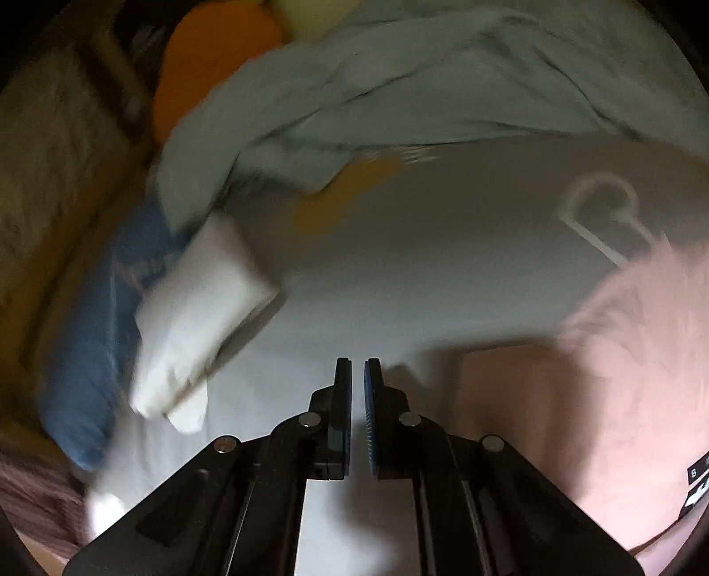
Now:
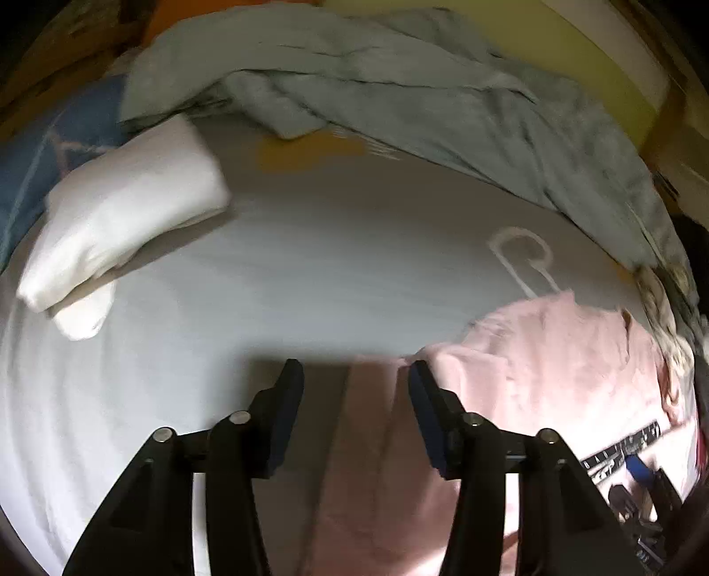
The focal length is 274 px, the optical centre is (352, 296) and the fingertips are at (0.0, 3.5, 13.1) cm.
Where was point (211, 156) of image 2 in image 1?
[244, 252]
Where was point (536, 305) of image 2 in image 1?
[625, 279]
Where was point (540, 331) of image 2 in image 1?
[637, 311]
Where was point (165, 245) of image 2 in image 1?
[237, 343]
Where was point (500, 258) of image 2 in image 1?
[576, 228]
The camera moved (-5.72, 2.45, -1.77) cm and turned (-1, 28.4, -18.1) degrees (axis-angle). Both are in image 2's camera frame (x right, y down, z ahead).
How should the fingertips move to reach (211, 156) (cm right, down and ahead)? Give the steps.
Match in image 1: (244, 252)
Lens distortion: too large to triangulate
Depth by eye ~ 14.4 cm
Right of the camera ~ -9.3 cm
Down from the camera ~ -9.1 cm
From the fingertips = (right, down, depth) - fingertips = (-9.3, -9.1, 14.4) - (0.0, 3.5, 13.1) = (-9.3, -12.6, 1.3) cm
Between the fingers? no
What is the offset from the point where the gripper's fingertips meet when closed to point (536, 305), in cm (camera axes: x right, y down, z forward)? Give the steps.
Match in image 1: (625, 279)
Lens distortion: too large to triangulate
Depth by eye ~ 20.6 cm
Right of the camera ~ 16.6 cm
Down from the camera ~ 0.8 cm
From the fingertips = (right, down, depth) - fingertips = (16.6, 0.8, 20.6) - (0.0, 3.5, 13.1) = (16.6, -2.7, 7.5) cm
Between the fingers? no
